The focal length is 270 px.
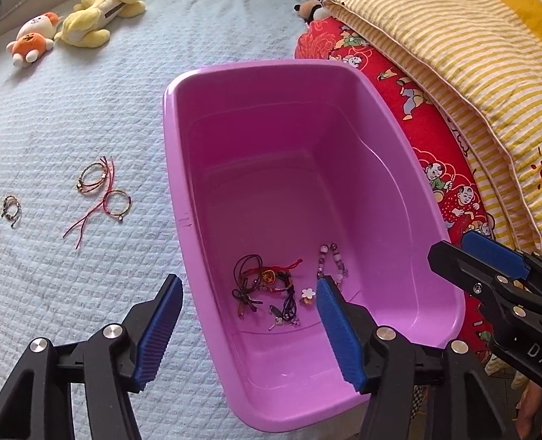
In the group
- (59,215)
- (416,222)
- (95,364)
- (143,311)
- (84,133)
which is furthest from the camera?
(84,133)

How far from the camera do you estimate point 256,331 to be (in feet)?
1.172

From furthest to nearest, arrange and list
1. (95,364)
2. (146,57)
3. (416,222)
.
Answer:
(146,57) > (416,222) > (95,364)

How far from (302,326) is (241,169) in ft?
0.858

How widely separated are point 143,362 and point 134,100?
0.508m

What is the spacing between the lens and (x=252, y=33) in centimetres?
54.2

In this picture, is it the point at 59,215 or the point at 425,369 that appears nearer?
the point at 425,369

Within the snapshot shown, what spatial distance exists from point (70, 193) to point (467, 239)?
525mm

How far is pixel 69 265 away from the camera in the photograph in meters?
0.327

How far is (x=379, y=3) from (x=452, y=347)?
1.285 feet

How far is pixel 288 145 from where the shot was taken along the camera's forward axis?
0.431m

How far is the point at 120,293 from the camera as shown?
0.336 m

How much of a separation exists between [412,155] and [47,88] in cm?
72.9

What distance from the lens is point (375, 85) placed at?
0.309 metres

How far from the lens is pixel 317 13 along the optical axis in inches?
21.40

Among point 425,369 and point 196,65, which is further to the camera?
point 196,65

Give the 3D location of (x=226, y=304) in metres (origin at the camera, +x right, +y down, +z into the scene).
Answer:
(-0.061, 0.118, 0.357)

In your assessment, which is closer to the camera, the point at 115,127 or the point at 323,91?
the point at 323,91

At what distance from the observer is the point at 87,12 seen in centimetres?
37.8

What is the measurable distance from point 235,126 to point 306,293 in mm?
257

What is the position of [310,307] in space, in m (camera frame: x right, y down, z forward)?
(0.060, 0.129, 0.382)

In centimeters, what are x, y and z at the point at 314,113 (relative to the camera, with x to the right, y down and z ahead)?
(6.5, -15.3, 36.5)

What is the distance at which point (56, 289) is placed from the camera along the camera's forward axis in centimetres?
31.1
